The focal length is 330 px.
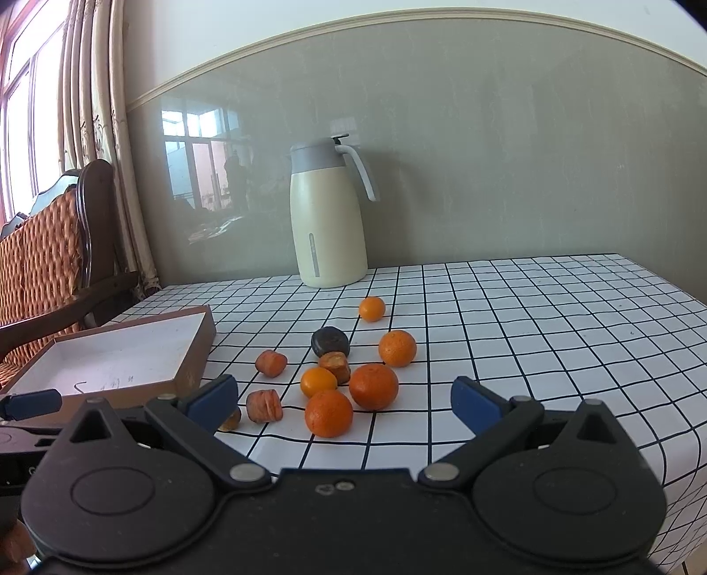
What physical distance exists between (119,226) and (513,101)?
1.032 meters

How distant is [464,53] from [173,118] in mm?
724

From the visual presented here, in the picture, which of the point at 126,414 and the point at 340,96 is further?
the point at 340,96

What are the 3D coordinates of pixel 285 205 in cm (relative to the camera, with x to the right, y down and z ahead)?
(-13.6, -21.1, 71.5)

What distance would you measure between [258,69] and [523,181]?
0.645m

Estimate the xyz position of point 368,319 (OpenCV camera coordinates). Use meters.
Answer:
(0.030, 0.027, 0.445)

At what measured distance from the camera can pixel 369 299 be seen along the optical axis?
450mm

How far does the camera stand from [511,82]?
518 mm

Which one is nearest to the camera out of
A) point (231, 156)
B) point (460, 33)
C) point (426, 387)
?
point (426, 387)

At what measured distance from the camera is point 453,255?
67.6 cm

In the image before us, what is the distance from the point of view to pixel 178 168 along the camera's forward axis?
0.734 m

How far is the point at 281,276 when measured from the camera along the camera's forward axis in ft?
2.403

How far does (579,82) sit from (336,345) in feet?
2.489

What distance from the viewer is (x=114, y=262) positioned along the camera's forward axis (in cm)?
75.6

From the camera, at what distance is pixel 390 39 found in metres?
0.539

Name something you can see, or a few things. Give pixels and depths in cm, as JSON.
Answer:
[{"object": "box", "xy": [194, 358], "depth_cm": 35.1}, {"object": "fruits", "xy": [329, 411], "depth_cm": 24.6}]

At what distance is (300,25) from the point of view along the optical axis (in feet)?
1.848

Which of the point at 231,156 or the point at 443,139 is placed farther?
the point at 231,156
